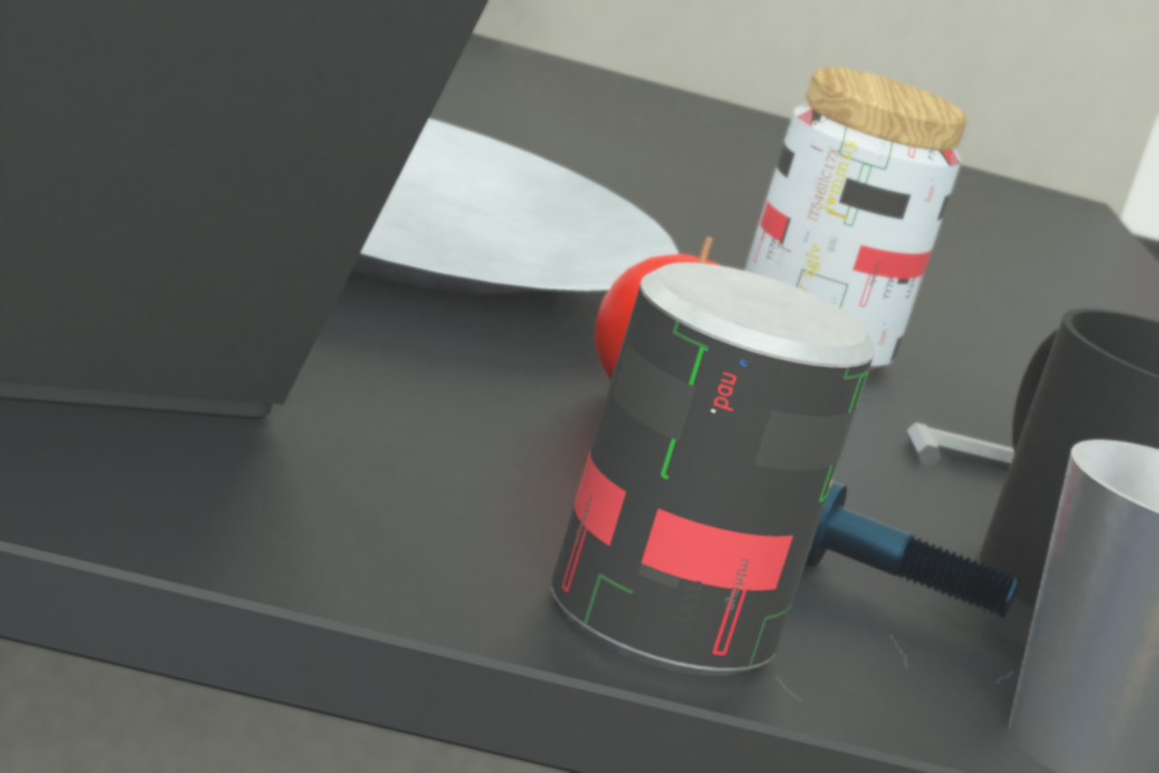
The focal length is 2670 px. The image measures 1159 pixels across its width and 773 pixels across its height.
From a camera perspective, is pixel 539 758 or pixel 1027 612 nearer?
pixel 539 758

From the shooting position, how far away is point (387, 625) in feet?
2.58

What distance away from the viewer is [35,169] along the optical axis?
0.80 m

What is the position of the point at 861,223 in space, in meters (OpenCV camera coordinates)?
(0.121, -0.070, 1.143)

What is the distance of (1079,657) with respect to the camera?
807mm

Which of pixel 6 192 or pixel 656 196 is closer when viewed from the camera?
pixel 6 192

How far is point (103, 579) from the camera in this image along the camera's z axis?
2.520ft

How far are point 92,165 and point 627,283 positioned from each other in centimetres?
27.7

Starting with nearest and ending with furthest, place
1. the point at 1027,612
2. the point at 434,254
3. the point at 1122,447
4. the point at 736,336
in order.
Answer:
the point at 736,336 → the point at 1122,447 → the point at 1027,612 → the point at 434,254

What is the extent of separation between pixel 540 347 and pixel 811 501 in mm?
295

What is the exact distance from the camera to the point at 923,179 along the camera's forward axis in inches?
44.98

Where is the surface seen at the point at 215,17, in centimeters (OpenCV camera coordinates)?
(-10.7, -10.8, 78.3)

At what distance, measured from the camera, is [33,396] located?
0.87 m

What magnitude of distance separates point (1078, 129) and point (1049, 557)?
0.91 meters

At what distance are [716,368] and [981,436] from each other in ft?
1.26

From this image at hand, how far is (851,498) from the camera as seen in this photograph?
3.323 ft

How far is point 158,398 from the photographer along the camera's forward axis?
0.89 meters
